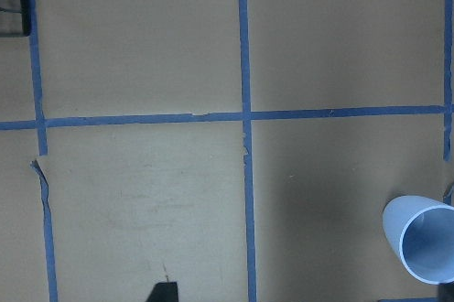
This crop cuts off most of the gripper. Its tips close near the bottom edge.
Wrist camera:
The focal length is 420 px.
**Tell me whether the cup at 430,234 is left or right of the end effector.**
right

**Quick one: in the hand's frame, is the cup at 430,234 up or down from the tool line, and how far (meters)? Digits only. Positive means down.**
0.09

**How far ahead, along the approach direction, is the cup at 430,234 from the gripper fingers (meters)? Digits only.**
0.33

